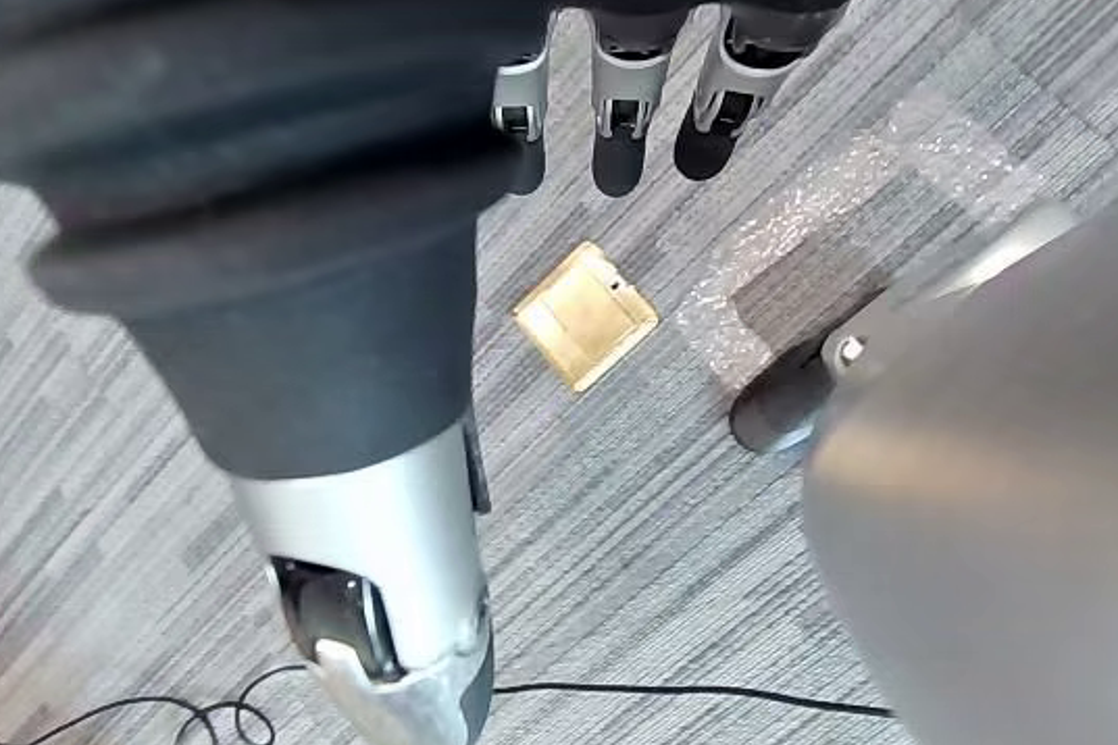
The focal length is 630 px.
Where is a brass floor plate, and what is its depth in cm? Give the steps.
Position in the image: (586, 313)
Edges: (541, 354), (625, 279)
Size in the image = sqrt((625 - 541)^2 + (354 - 279)^2) = 113 px
Actual size: about 11.0 cm
Distance from the camera = focal length * actual size / size in the image = 630 * 11.0 / 113 = 61.3 cm
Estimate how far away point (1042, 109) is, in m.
0.494
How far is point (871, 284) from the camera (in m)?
0.534
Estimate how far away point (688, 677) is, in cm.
58.4
